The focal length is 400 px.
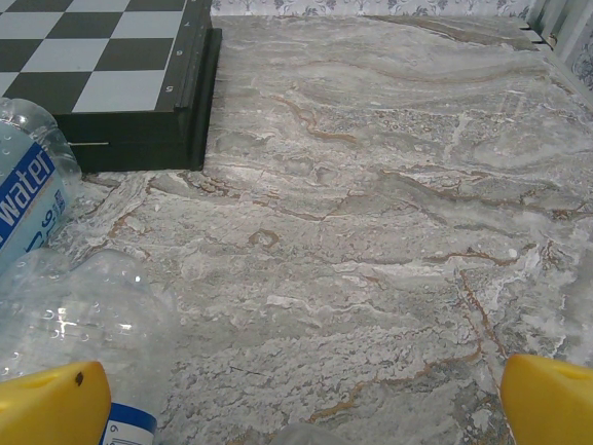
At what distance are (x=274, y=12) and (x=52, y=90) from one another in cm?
26.8

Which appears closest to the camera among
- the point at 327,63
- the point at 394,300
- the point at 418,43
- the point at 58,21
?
the point at 394,300

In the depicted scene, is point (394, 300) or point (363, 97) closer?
point (394, 300)

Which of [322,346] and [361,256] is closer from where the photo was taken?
[322,346]

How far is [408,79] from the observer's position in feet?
0.990

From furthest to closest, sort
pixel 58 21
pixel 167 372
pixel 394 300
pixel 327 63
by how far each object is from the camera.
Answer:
1. pixel 327 63
2. pixel 58 21
3. pixel 394 300
4. pixel 167 372

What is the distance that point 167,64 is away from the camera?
0.232 m

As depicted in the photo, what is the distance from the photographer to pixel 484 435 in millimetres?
143

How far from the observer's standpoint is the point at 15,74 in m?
0.223

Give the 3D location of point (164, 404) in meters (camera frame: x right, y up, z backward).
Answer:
(-0.049, -0.068, -0.149)

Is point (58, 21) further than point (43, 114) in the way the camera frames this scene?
Yes

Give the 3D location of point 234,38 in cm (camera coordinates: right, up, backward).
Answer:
(-5.2, 15.7, -34.2)

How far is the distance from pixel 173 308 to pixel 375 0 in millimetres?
377

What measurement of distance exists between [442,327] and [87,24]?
0.282 m

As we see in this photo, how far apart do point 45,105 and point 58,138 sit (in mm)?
28

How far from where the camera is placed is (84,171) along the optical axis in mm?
228

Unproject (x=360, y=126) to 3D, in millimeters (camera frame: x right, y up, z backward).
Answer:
(42, 62, -262)

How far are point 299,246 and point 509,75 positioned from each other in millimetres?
235

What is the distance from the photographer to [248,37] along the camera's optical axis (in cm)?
34.4

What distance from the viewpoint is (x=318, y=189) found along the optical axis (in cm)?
22.4

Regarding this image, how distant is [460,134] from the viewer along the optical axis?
25.9 centimetres

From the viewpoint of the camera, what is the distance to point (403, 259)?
19.4 centimetres

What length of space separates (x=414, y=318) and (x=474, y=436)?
49 mm
